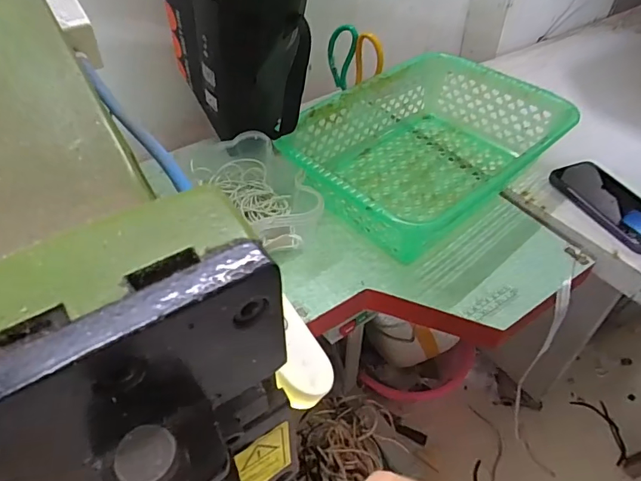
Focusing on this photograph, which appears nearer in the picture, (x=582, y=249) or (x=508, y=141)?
(x=582, y=249)

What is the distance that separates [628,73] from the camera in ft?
3.060

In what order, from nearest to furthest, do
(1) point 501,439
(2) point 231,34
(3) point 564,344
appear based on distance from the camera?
(2) point 231,34 < (3) point 564,344 < (1) point 501,439

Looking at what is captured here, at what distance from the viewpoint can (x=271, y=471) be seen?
0.597 feet

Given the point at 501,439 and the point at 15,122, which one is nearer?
the point at 15,122

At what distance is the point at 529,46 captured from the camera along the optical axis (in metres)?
1.040

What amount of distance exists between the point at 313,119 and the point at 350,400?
0.762 meters

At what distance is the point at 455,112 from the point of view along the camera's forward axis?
0.765m

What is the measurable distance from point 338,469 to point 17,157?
1.057 meters

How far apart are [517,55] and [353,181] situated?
1.935 feet

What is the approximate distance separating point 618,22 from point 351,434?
47.10 inches

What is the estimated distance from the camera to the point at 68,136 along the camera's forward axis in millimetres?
161

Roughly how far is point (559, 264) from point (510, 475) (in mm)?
788

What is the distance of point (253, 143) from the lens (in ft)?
2.125

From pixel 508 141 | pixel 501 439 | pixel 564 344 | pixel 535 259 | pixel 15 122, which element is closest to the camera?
pixel 15 122

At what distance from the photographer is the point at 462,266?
0.566 meters

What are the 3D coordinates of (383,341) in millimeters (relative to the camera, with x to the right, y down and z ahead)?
(156, 251, 1158)

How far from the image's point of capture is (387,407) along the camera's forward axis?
118.2 cm

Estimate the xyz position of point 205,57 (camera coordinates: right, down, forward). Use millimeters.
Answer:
(-143, -227, 579)

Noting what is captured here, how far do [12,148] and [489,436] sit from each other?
4.032 feet

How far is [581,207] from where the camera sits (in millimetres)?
640

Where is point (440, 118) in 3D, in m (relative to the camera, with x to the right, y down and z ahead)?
(0.200, -0.204, 0.778)

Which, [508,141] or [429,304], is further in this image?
[508,141]
